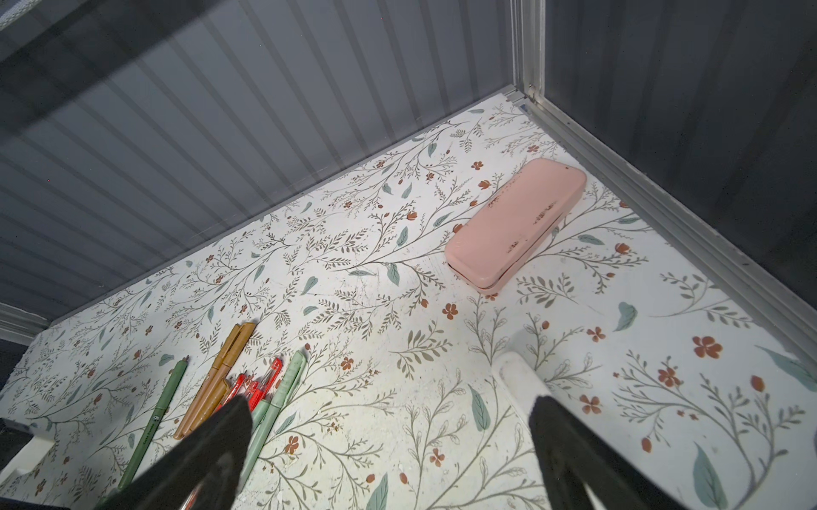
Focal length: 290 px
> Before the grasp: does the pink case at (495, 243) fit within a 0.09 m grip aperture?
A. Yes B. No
A.
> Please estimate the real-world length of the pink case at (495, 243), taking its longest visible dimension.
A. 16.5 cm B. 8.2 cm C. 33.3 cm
A.
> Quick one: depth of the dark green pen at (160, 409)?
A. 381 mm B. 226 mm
A.
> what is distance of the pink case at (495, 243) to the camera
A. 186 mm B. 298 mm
B.
